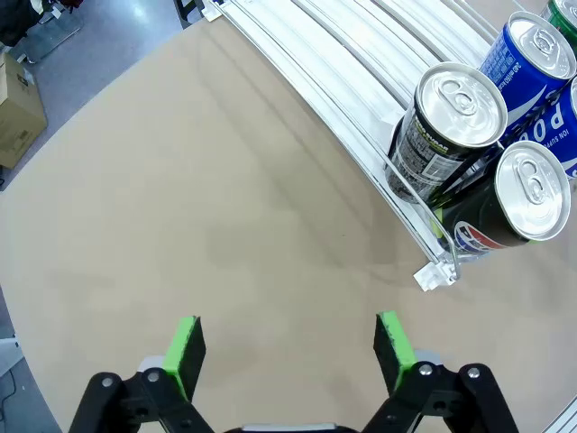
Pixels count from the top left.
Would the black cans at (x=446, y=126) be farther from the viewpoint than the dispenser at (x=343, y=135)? No
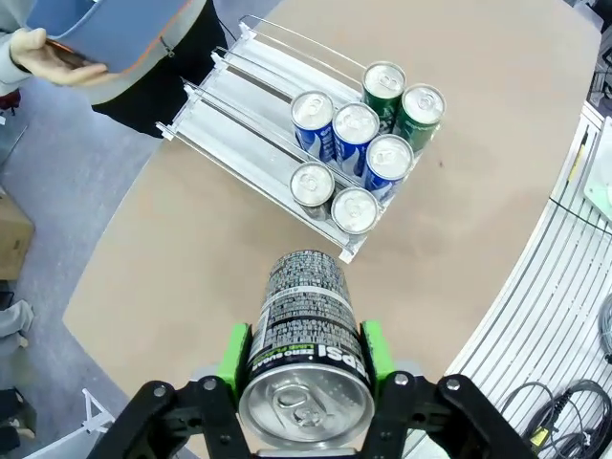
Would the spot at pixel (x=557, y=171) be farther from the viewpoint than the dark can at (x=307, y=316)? Yes
